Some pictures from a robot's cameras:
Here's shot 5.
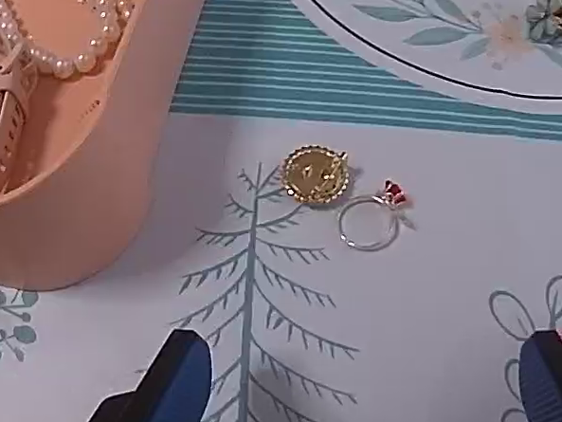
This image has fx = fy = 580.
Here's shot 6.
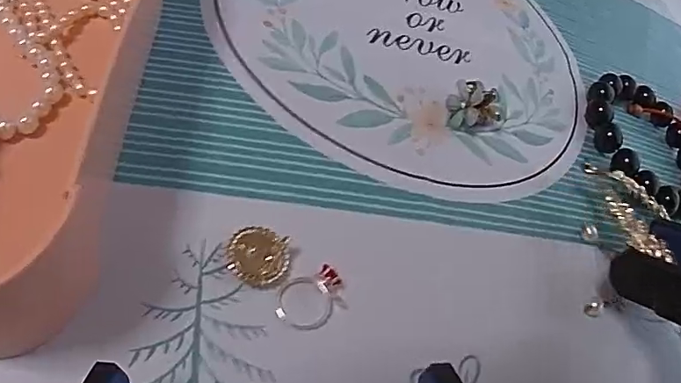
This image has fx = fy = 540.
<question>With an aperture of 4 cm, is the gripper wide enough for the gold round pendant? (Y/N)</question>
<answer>Y</answer>
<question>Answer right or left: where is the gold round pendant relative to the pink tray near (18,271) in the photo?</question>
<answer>Right</answer>
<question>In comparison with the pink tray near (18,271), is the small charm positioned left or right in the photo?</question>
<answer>Right</answer>
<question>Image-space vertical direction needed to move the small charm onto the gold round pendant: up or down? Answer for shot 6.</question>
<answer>Down</answer>
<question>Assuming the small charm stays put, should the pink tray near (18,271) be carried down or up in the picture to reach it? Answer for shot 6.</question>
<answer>Up</answer>
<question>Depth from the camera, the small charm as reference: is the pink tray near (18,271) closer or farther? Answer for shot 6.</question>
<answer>Closer</answer>
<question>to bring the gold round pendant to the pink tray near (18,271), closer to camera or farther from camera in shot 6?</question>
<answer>Closer</answer>
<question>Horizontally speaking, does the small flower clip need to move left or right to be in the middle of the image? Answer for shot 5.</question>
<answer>Left</answer>
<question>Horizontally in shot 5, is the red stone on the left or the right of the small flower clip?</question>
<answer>Left</answer>
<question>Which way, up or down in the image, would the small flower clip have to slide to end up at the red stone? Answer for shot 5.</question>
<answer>Down</answer>
